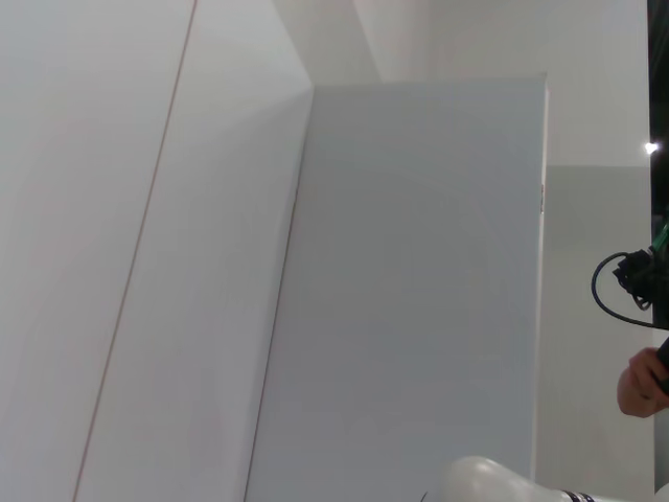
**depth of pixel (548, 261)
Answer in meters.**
~1.887 m.

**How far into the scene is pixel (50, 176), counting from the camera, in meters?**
~0.523 m.

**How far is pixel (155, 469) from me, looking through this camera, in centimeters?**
~68.9 cm.

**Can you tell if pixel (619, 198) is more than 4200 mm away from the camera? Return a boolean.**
False

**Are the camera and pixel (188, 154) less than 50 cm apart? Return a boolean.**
False

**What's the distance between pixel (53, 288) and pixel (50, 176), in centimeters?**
~9.2 cm.

